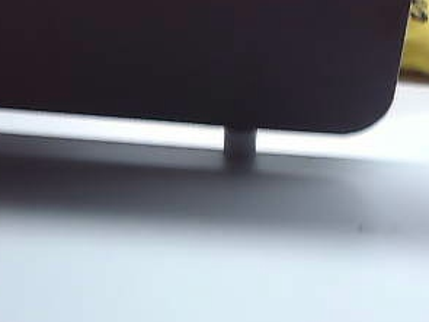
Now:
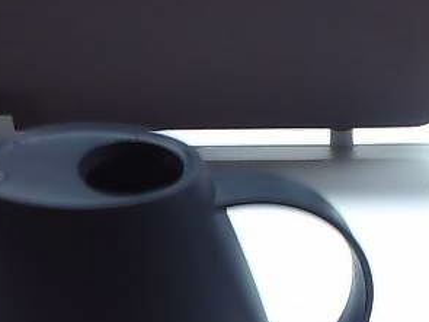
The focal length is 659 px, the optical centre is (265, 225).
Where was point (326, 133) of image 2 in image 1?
[219, 133]
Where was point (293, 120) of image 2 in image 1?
[172, 110]
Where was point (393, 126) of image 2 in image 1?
[311, 131]
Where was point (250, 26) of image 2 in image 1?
out of view
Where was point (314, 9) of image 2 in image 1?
out of view
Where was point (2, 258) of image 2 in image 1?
out of view
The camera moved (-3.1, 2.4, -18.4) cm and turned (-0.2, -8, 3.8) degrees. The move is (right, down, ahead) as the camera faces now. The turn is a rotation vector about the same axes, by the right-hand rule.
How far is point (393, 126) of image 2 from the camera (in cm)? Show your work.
Same point in image 1: (311, 131)
Lens distortion: small
Without the rotation = (311, 131) rotated by (0.2, 8, -3.8) degrees = (398, 121)
Parallax in x = 398 - 393 = 5 px, too small to triangulate
Depth by eye: about 62.8 cm
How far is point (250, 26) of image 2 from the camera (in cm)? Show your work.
Same point in image 1: out of view, so can't triangulate
Depth by eye: about 58.8 cm
